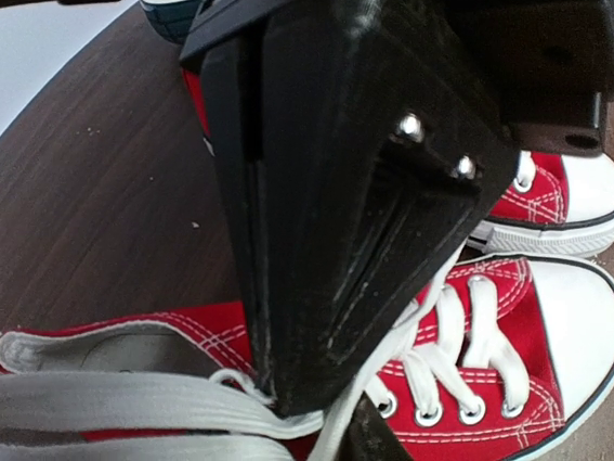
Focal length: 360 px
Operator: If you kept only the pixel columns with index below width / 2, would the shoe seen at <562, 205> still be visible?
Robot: No
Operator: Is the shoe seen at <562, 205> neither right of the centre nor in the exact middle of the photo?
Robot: No
